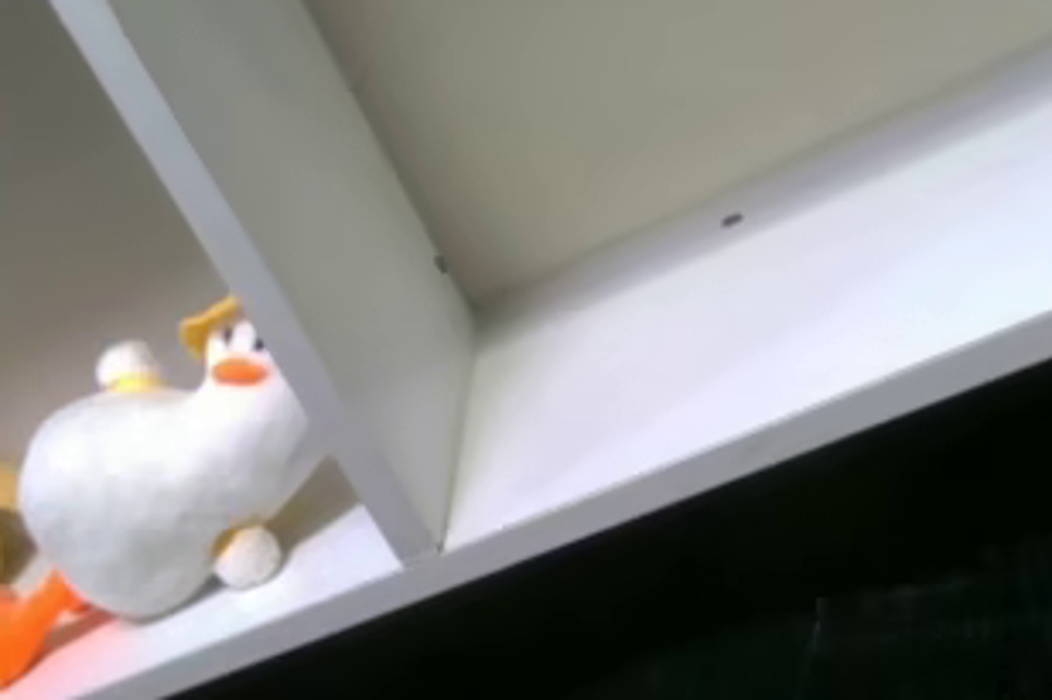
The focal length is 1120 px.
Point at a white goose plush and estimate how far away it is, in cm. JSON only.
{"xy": [162, 469], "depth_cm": 35.2}
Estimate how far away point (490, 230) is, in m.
0.479
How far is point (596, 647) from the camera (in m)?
0.405
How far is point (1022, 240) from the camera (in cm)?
31.0
